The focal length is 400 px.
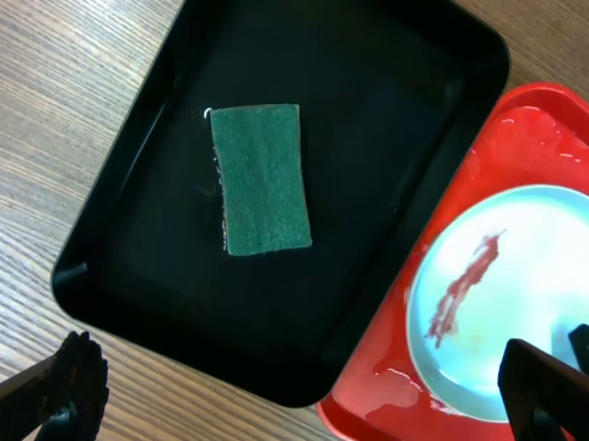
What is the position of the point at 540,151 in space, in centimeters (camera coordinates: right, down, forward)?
(18.3, -5.2, 29.0)

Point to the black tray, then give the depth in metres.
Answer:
(401, 146), 0.279 metres

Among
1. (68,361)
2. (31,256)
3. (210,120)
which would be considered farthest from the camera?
(31,256)

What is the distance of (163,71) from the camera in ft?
0.756

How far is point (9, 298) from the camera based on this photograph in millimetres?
268

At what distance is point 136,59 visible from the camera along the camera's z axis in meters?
0.252

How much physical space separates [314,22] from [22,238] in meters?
0.238

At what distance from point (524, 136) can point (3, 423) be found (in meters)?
0.324

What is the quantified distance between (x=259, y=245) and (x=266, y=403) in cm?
13.5

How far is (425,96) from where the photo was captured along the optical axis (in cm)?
27.5

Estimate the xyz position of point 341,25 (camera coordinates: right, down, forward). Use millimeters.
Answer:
(31, -129, 262)

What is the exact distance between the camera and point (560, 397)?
7.2cm

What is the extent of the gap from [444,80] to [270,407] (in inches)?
10.73

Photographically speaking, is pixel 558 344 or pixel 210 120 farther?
pixel 558 344

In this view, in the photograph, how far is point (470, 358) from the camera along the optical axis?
312mm

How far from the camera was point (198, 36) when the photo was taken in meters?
0.250

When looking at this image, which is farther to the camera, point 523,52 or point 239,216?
point 523,52

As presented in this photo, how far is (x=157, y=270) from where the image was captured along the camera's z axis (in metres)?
0.274
